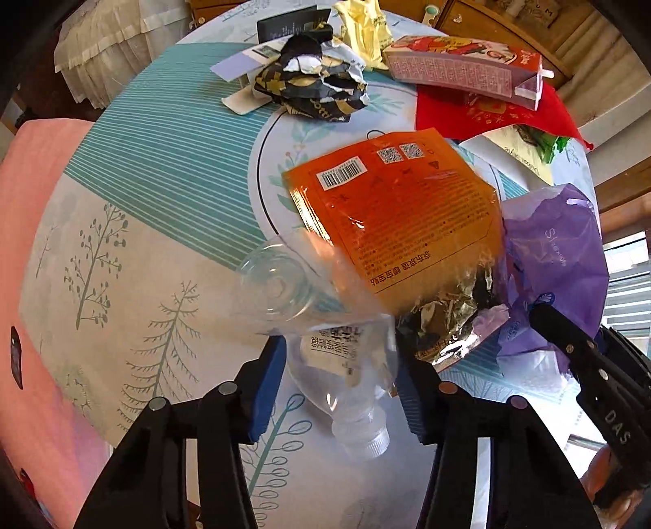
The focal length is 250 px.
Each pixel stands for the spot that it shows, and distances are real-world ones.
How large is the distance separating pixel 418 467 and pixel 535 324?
129 millimetres

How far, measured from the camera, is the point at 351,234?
14.2cm

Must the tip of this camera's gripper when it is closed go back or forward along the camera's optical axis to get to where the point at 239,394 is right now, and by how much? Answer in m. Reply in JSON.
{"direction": "back", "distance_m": 0.055}

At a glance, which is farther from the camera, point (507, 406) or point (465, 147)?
point (465, 147)

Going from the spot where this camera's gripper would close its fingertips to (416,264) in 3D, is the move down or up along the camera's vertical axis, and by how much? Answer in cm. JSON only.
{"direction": "up", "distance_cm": 4.3}

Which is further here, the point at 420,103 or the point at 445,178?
the point at 420,103

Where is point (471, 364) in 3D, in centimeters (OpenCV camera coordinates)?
(9.7, 6.1, 15.4)

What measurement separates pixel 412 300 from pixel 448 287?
0.076ft

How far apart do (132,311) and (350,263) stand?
158mm

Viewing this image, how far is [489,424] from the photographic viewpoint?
0.06m

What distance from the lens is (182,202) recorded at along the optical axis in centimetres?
15.0

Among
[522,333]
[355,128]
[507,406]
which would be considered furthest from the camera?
[355,128]

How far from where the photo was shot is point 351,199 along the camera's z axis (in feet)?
0.48

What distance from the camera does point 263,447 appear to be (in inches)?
5.20

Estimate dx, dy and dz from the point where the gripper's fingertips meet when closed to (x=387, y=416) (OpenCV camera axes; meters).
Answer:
(0.034, 0.055, 0.013)

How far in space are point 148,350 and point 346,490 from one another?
6.72 inches

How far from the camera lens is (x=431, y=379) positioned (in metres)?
0.09

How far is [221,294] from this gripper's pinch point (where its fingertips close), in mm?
77

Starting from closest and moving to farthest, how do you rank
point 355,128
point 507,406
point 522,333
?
1. point 507,406
2. point 522,333
3. point 355,128

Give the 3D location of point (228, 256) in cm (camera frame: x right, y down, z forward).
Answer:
(-6.8, -1.4, 14.8)

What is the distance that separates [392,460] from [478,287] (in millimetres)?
130

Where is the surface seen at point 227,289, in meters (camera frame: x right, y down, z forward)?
(-0.068, 0.006, 0.145)

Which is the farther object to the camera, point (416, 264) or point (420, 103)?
point (420, 103)

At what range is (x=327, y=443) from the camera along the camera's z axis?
13.7 centimetres

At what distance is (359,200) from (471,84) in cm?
13.6

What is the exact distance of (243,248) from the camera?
0.15 m

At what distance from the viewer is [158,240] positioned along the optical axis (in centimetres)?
14.4
